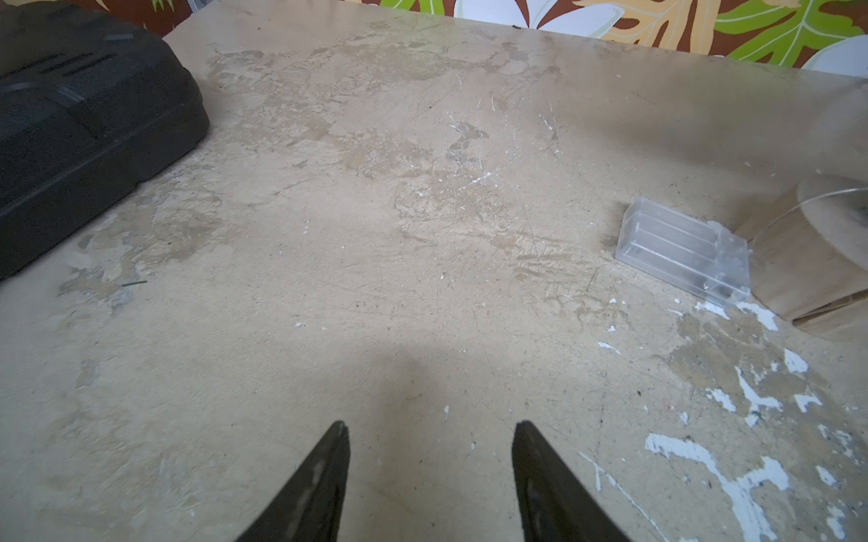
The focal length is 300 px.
gripper-frame in-plane TCP move to the black case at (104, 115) - left by 7.8 inches, then up by 3.2 inches
end effector advance needed to reach the black case - 5.6 inches
